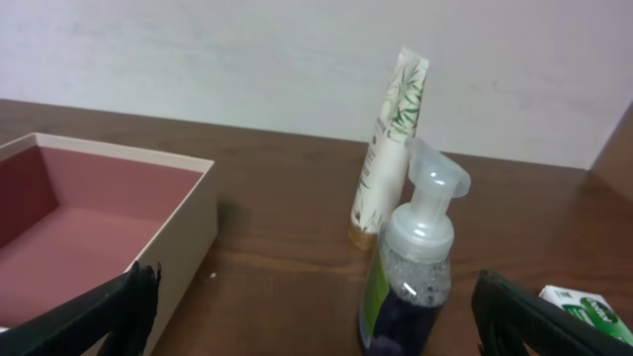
How far forward until the jaws are level with the tall white lotion tube near [389, 148] in inches? Just the number. 8.2
To line the hand up with the small green-and-white packet near [584, 307], how far left or right, and how far up or down in inches? right: 9.4 / down: 6.0
How far off is the pump soap bottle near [409, 267] from the hand's fingertips in inches? Just the number. 4.5
Which way is the tall white lotion tube near [389, 148] from the fingertips, left or right, and how far in inches? right: 2.7
